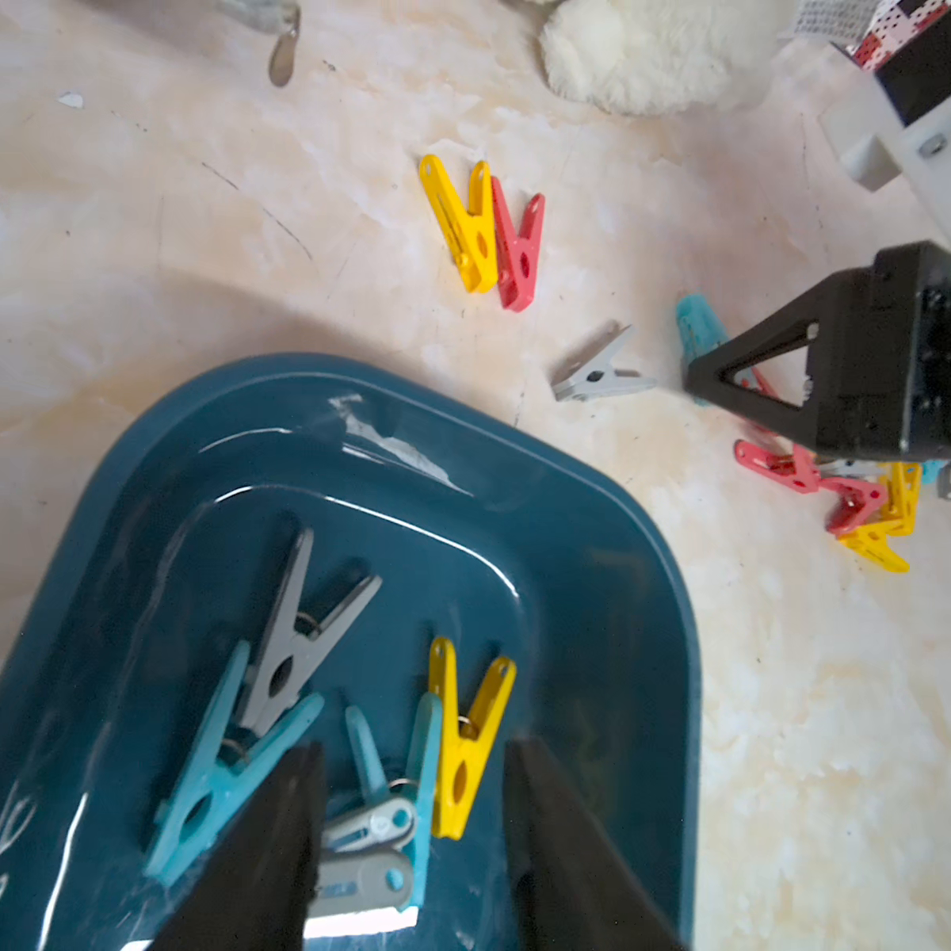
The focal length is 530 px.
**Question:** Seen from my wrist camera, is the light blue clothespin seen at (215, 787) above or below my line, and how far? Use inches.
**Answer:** Measured in the wrist cam image, the light blue clothespin seen at (215, 787)'s vertical distance from the end effector's aim line is 1.8 inches down.

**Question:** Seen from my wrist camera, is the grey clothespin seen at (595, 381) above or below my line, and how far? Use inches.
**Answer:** Measured in the wrist cam image, the grey clothespin seen at (595, 381)'s vertical distance from the end effector's aim line is 0.5 inches up.

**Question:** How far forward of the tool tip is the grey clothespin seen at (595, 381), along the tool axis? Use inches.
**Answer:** Along the gripper's pointing direction, the grey clothespin seen at (595, 381) lies ahead of the fingertips by 6.6 inches.

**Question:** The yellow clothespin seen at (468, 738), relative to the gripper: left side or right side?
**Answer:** For alignment with the yellow clothespin seen at (468, 738), the direction of travel is right.

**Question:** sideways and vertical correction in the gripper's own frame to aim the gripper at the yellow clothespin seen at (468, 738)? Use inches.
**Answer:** To line the gripper up with the yellow clothespin seen at (468, 738) in its own frame, it should move 0.8 inches right and 2.6 inches down.

